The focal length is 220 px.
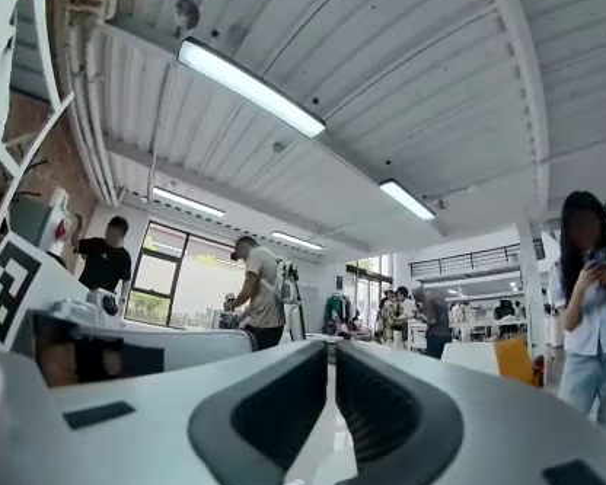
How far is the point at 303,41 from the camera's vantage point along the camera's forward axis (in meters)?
1.299

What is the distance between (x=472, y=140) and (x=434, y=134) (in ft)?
1.541

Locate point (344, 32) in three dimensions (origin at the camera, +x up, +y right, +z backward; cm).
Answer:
(153.1, 26.1, -118.4)

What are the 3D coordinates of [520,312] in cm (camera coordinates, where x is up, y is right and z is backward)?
(-111.5, 322.2, -228.2)

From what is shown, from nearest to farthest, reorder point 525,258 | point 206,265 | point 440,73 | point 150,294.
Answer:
1. point 440,73
2. point 525,258
3. point 150,294
4. point 206,265

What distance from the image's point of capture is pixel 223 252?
17.940ft

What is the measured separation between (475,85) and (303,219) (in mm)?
3508

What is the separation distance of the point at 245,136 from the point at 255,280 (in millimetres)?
1704

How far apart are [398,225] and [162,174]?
4.232 m

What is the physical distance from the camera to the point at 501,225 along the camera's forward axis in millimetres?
3002

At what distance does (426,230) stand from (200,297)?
5.270 meters

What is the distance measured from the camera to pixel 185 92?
1839mm

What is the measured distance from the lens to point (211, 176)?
10.843 ft

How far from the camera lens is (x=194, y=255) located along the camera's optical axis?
16.621 feet

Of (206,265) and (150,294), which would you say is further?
(206,265)

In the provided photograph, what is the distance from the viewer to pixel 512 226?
2.870 metres

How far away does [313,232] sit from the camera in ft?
14.677

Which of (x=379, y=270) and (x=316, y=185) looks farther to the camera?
(x=379, y=270)

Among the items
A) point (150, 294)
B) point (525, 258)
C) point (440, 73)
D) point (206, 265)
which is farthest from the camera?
point (206, 265)

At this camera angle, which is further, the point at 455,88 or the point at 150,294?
the point at 150,294

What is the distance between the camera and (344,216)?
400.5cm

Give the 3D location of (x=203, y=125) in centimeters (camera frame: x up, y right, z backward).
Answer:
(134.0, -119.3, -228.2)

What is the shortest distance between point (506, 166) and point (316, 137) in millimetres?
2457
